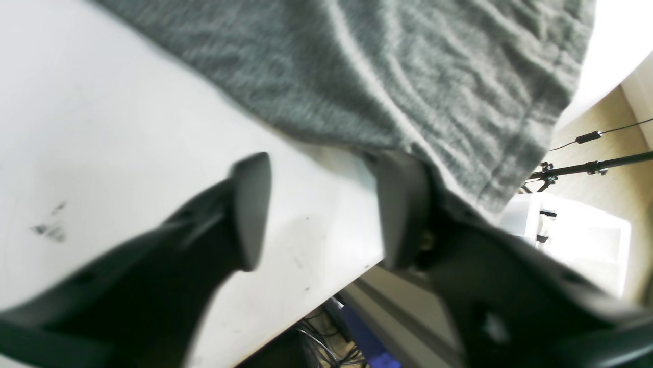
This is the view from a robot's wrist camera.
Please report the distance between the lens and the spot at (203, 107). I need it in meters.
Roughly 0.137 m.

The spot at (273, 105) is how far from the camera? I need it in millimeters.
About 143 mm.

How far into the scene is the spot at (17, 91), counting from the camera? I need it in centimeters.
Roughly 12.2 cm from the viewpoint.

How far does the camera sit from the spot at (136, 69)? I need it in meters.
Somewhere near 0.132 m.

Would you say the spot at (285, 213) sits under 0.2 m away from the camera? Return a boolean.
true

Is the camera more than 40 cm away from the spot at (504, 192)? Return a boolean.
false

